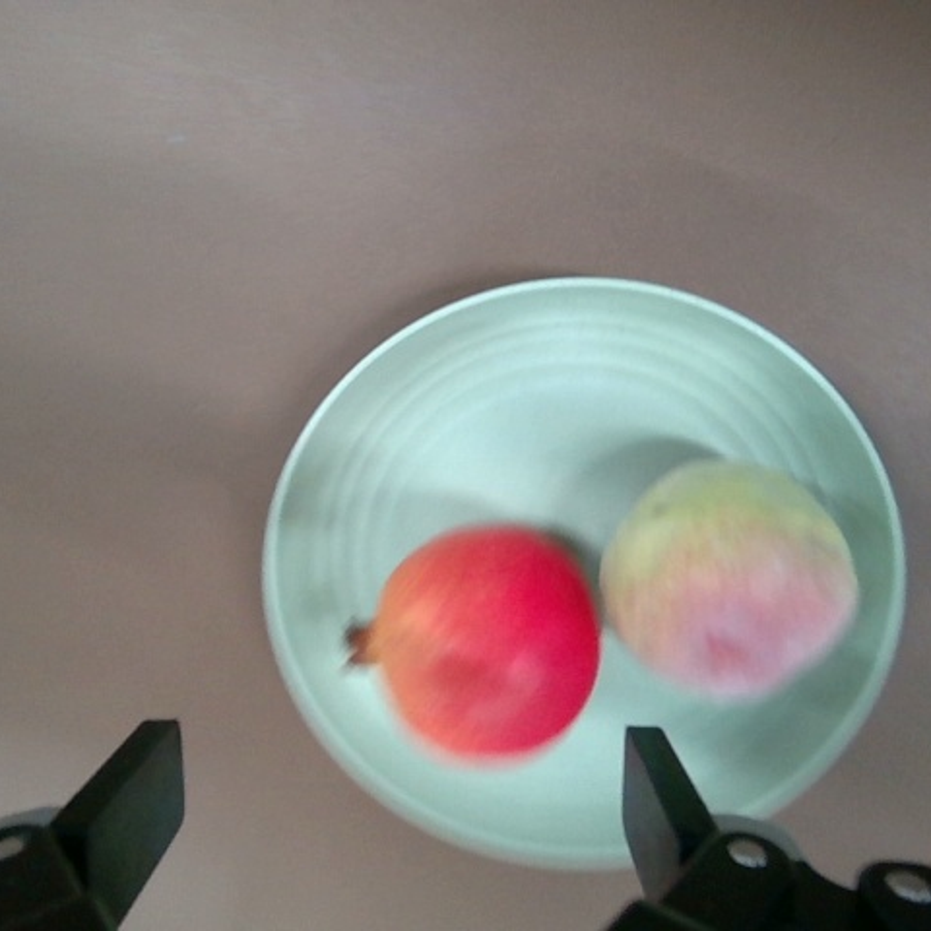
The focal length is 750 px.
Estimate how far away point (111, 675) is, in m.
0.33
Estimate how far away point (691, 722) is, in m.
0.30
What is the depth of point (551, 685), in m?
0.22
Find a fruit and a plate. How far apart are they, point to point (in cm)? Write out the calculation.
Fruit: pixel (728, 571), depth: about 21.8 cm
Plate: pixel (534, 402), depth: about 27.0 cm
Gap across the image: about 7.4 cm
Depth gap = 27.0 - 21.8 = 5.2 cm
Straight-line distance = sqrt(gap across the image^2 + depth gap^2) = sqrt(7.4^2 + 5.2^2) = 9.0 cm
